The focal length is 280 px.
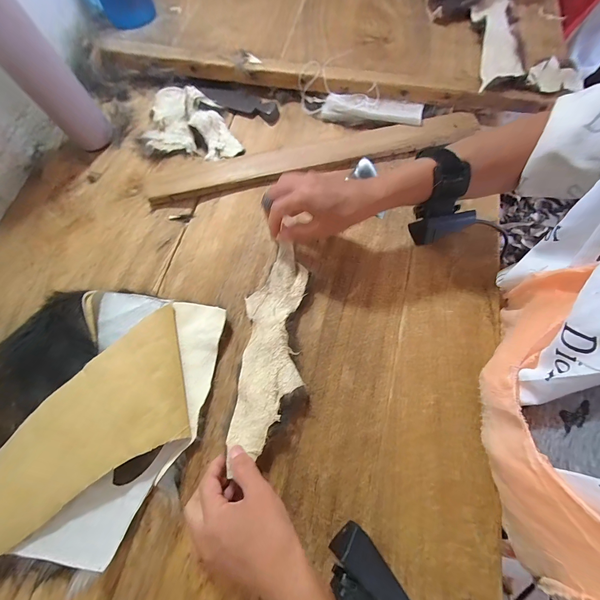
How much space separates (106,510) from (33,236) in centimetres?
37.9

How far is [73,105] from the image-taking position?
39.2 cm

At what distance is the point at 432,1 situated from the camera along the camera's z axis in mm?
446

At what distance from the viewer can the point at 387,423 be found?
303 millimetres

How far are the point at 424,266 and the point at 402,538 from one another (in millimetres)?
297

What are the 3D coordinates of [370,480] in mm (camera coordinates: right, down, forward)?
(72, 186, 286)

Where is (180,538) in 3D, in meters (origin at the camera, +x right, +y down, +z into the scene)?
(-0.118, 0.236, 0.274)

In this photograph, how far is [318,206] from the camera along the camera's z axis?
28.5cm

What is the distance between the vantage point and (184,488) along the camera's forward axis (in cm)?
28.9

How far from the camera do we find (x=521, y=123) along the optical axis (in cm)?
26.8

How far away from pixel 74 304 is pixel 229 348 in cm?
18.2

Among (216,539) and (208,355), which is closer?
(216,539)

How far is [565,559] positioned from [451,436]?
11.7 cm

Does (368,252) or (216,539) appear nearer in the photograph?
(216,539)

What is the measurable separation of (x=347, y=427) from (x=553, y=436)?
6.73 inches

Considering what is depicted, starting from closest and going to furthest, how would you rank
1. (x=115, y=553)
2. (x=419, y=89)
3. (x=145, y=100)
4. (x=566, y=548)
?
(x=566, y=548) < (x=115, y=553) < (x=419, y=89) < (x=145, y=100)

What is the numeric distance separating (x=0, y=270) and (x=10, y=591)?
14.52 inches

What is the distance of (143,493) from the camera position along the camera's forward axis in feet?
0.929

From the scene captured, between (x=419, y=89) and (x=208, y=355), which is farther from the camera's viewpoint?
(x=419, y=89)

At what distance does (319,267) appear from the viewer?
362 mm

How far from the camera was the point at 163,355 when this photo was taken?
31.1 cm

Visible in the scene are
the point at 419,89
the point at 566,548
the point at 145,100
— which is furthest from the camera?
the point at 145,100

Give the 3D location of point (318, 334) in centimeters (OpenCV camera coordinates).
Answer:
(2.2, 4.2, 33.4)
